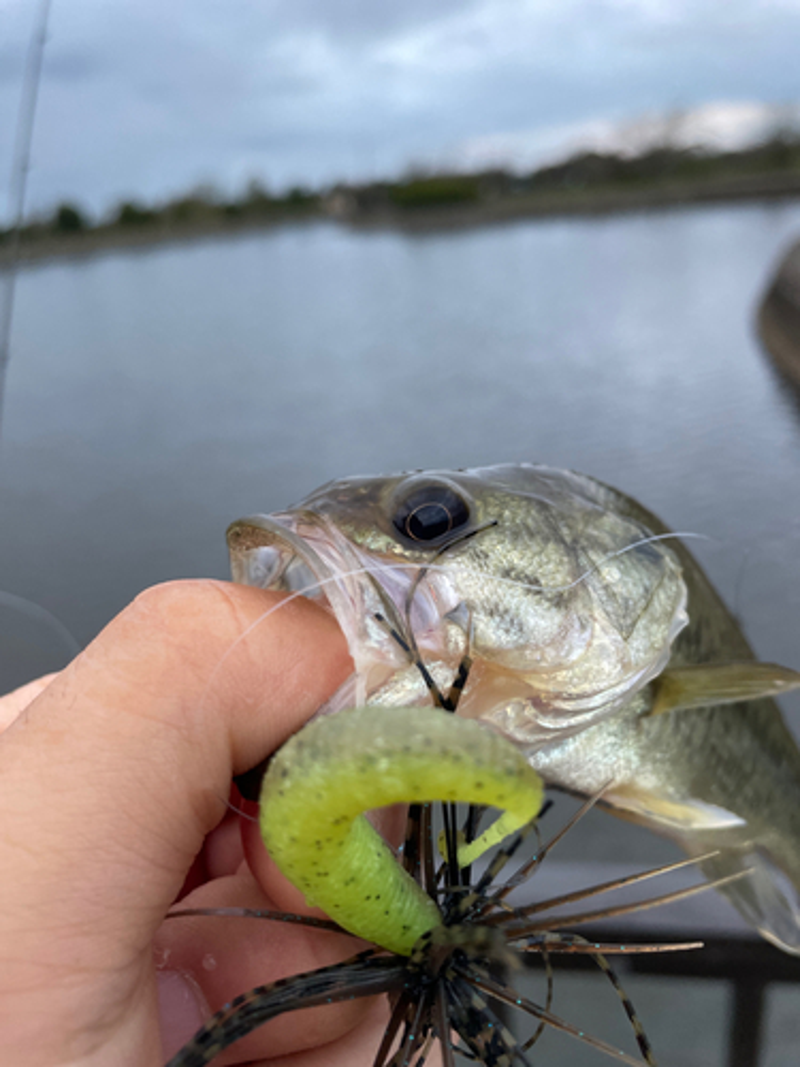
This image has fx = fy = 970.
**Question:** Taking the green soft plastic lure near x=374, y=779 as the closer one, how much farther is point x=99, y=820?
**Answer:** ~2.2 cm

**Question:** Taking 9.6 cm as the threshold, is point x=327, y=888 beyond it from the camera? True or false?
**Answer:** true

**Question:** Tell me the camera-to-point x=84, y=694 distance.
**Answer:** ~14.7 cm

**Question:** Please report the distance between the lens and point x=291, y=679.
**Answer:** ~16.0 cm

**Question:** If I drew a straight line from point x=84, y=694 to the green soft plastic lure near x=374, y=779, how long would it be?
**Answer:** ~5.2 cm

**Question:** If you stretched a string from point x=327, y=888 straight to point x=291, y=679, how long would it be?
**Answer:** ~3.5 cm

